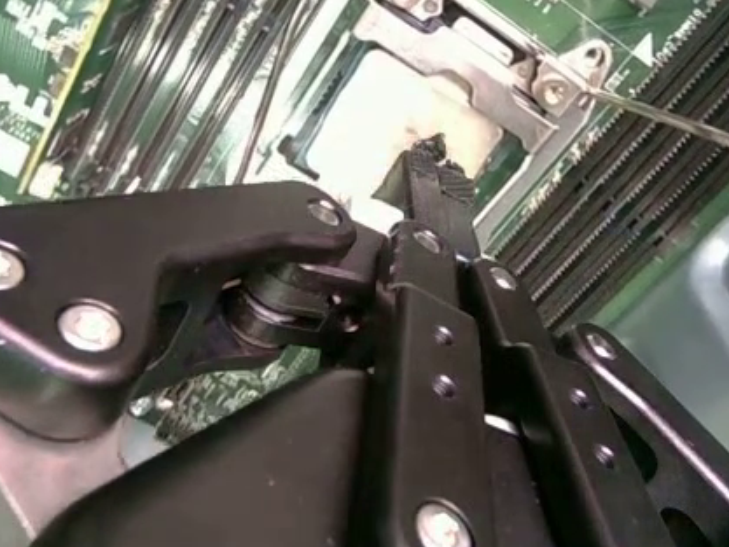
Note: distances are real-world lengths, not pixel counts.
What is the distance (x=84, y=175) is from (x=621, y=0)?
0.490 ft

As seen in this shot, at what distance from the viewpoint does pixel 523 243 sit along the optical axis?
0.674 feet

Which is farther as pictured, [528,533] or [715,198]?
[715,198]

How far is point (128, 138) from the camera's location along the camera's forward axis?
0.191 metres

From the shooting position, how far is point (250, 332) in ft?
0.366

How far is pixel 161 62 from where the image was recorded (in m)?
0.180

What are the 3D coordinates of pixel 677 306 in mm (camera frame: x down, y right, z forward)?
(10, 92, 202)

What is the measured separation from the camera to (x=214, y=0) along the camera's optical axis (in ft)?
0.561

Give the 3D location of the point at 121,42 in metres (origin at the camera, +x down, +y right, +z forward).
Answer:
(-0.059, -0.062, 0.173)

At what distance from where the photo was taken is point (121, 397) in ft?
0.236

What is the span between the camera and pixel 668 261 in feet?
0.679

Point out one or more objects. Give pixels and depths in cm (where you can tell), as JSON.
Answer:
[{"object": "silver-grey cpu", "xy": [373, 110], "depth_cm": 17.9}, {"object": "thin wire locking lever", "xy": [693, 124]}, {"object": "cpu cover", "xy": [476, 46], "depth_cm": 16.8}]

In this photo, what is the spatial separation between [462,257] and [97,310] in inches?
3.04

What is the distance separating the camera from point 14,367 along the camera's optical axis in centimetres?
6.7

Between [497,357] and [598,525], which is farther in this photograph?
[497,357]

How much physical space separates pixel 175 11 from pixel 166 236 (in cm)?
10.4

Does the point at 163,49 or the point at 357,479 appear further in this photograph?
the point at 163,49

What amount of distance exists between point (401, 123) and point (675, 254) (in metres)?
0.094
